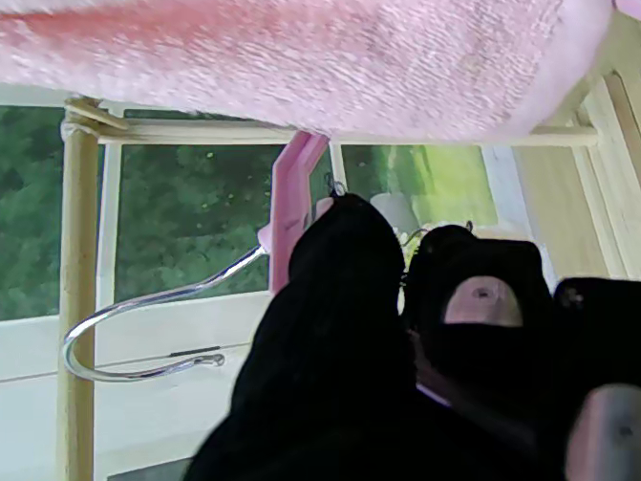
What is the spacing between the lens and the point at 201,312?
0.56m

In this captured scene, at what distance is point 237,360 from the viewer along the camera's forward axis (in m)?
0.55

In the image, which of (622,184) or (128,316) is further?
(128,316)

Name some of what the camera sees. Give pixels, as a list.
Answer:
- wire hook (125,307)

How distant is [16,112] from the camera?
0.60 metres

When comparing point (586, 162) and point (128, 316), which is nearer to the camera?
point (586, 162)

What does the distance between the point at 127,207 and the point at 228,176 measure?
10.1 cm

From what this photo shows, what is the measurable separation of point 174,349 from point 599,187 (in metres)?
0.42

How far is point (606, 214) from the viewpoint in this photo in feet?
1.12

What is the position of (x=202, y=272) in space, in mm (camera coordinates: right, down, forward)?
(-110, 30, 558)

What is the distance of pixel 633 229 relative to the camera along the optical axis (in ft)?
1.02

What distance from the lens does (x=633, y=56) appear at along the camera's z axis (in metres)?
0.29

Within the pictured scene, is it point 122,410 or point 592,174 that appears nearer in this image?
point 592,174

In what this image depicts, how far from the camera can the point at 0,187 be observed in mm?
564

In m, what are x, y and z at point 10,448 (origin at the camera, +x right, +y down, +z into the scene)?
(-0.244, 0.168, 0.501)

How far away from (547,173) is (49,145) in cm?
48.7

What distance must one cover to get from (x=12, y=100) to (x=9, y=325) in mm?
237

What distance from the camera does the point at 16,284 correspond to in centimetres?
53.3
